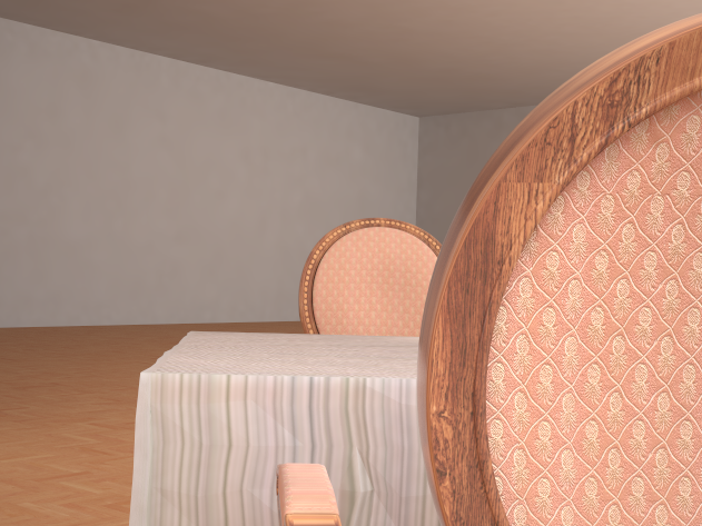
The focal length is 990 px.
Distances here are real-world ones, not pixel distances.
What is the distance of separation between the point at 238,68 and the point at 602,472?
15377 millimetres

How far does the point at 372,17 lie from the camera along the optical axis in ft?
40.3

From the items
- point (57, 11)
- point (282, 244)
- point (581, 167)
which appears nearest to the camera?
point (581, 167)

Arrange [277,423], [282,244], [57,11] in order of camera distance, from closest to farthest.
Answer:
[277,423] < [57,11] < [282,244]

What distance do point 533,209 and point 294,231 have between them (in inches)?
651

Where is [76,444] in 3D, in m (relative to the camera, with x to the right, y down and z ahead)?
(-1.23, 0.81, 4.37)

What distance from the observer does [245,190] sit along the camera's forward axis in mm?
16068

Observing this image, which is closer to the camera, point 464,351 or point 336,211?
point 464,351

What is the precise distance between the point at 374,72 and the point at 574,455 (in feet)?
50.4

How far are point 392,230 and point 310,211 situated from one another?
15.0 metres

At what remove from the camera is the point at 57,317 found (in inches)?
525

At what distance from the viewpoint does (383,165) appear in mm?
18883

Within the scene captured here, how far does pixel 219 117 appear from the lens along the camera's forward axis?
15.6 metres

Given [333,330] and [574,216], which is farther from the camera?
[333,330]

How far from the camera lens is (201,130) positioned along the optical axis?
604 inches

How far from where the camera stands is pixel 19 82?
1288 cm

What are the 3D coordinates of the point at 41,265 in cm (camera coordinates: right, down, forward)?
(-416, 3, 1315)

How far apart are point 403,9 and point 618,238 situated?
11789 mm

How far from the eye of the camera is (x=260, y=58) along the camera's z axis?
48.3 feet

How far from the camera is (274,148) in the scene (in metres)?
16.6

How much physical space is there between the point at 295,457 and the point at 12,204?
12.6 meters

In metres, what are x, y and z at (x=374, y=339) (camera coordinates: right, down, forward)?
(0.04, 0.13, 1.72)

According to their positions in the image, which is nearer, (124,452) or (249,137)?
(124,452)
